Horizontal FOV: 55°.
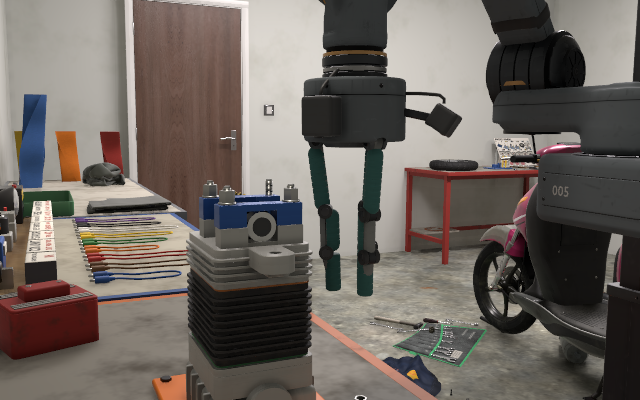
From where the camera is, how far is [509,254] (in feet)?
10.010

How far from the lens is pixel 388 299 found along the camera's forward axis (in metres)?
3.966

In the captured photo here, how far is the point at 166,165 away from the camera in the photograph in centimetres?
450.9

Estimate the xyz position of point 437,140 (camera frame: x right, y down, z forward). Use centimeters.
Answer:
(107.4, -54.4, 558.7)

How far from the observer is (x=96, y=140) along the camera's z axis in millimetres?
4392

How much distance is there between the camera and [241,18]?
461.9 centimetres

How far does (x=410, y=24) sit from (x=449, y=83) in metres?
0.654

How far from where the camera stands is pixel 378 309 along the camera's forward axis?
3743mm

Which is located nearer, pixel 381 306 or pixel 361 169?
pixel 381 306

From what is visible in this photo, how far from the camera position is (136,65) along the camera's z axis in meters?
4.349

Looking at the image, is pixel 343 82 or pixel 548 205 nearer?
pixel 343 82

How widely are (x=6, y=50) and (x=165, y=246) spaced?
3171 mm

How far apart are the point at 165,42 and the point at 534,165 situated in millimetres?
3472

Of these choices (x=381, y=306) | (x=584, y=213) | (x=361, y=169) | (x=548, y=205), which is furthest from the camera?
(x=361, y=169)

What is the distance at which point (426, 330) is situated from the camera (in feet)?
10.905

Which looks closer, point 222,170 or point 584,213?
point 584,213

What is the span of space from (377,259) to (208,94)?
4.174 m

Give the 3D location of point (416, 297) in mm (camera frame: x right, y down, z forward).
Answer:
(634, 641, 4018)

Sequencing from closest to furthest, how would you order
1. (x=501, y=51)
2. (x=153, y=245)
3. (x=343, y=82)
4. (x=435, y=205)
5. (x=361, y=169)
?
(x=343, y=82), (x=501, y=51), (x=153, y=245), (x=361, y=169), (x=435, y=205)

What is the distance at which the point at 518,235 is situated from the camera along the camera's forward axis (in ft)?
9.908

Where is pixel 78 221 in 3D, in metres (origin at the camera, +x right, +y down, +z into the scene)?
(-0.734, 0.065, 1.857)

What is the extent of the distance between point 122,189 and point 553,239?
200.5 cm

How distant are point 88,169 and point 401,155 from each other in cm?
300.9
